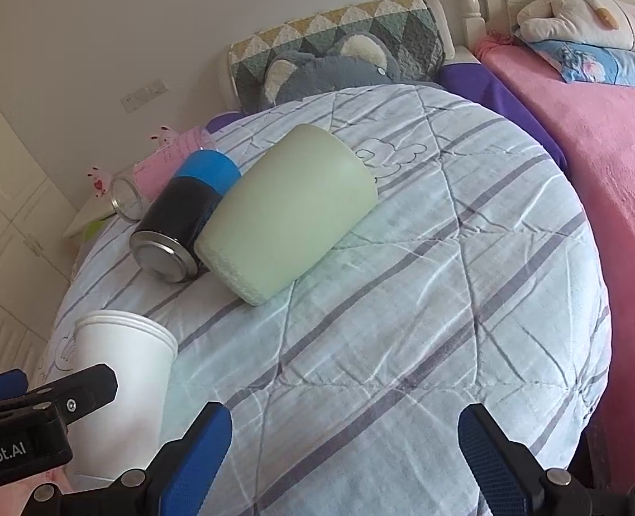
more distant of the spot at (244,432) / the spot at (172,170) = the spot at (172,170)
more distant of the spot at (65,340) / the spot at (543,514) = the spot at (65,340)
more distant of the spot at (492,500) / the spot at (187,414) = the spot at (187,414)
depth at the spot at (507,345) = 144 millimetres
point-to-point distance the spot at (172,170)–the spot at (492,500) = 393 millimetres
